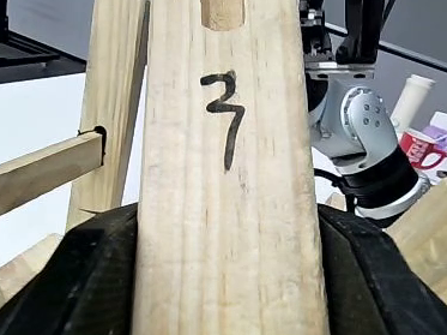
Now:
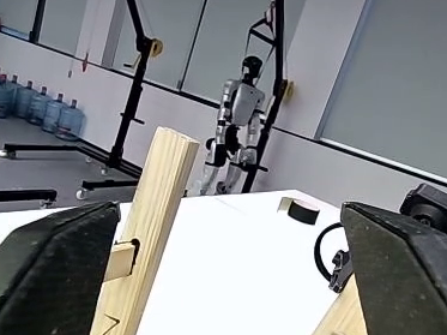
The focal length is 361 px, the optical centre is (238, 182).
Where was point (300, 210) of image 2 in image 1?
hidden
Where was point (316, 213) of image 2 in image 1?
hidden
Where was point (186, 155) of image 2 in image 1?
moved
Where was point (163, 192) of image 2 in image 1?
moved
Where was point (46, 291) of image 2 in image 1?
on the gripper
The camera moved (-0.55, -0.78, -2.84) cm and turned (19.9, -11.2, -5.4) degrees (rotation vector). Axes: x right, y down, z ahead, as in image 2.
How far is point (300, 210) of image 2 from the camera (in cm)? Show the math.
In image 1: hidden, so can't triangulate
Depth by eye ≈ 102.3 cm
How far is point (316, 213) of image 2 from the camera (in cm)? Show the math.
In image 1: hidden, so can't triangulate
Depth by eye ≈ 101.9 cm
